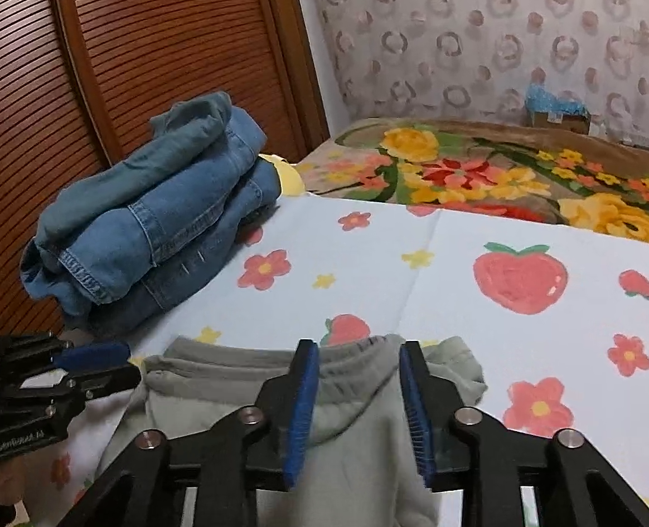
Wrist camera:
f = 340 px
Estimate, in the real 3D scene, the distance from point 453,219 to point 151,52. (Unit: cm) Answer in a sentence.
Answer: The actual distance between point 453,219 and point 151,52 is close to 86.9 centimetres.
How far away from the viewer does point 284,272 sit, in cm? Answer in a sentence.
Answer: Point 284,272 has a depth from the camera of 35.2 centimetres.
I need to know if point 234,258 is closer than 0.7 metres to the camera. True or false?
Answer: true
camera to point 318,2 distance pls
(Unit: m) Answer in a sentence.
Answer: Along the camera's viewing axis, point 318,2 is 1.781 metres out.
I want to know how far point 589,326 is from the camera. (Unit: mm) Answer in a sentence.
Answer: The distance between the lens and point 589,326 is 211 millimetres.
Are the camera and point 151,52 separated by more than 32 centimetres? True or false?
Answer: true
